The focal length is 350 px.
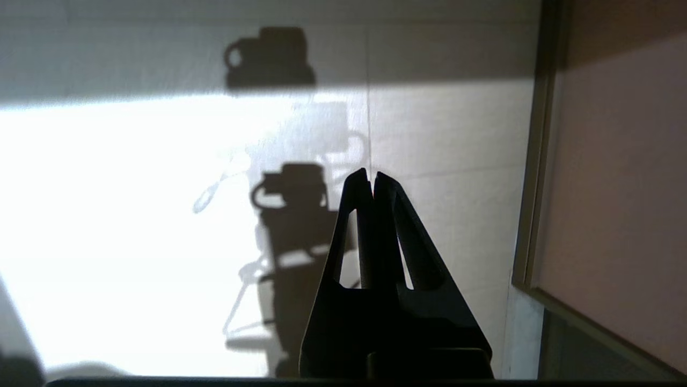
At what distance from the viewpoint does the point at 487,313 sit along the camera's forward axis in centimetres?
54.1

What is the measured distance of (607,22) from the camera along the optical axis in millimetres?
386

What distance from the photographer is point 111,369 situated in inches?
16.70
